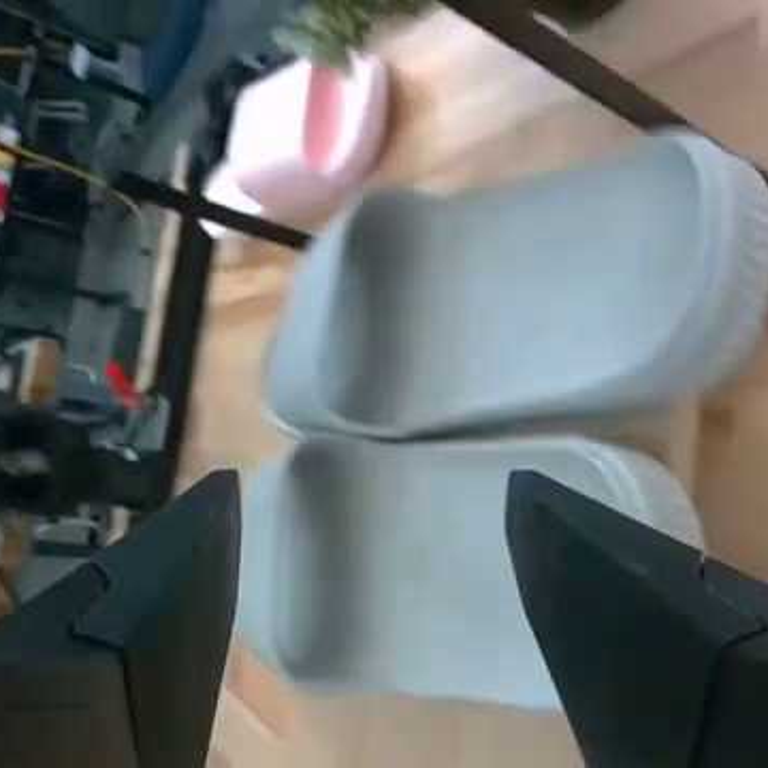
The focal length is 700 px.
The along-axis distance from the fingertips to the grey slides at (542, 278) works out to 12.4 cm.
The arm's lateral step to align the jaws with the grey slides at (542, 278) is 6.0 cm to the right.
